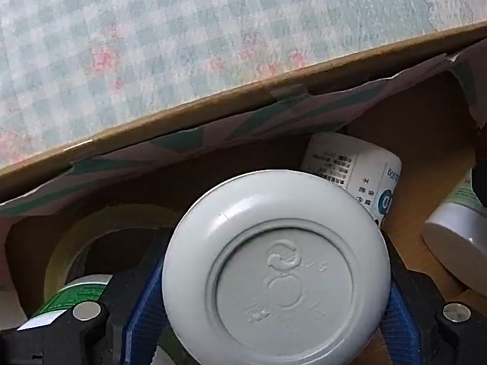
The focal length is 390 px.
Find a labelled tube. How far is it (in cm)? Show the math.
Location: (355, 164)
Endpoints: (312, 135), (393, 195)
Size in pixels = √((393 − 312)² + (195 − 135)²) = 101 px
True size ≈ 4.7 cm
Depth = focal length × true size / size in pixels = 390 × 4.7 / 101 = 18.1 cm
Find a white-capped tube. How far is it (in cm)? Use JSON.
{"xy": [475, 252], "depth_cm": 16.9}
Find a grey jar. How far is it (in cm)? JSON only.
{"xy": [277, 280], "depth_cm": 7.8}
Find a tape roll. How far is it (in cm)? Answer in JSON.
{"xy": [79, 245], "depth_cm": 15.0}
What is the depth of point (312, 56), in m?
0.214
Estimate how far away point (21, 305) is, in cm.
16.8
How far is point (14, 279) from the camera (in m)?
0.172
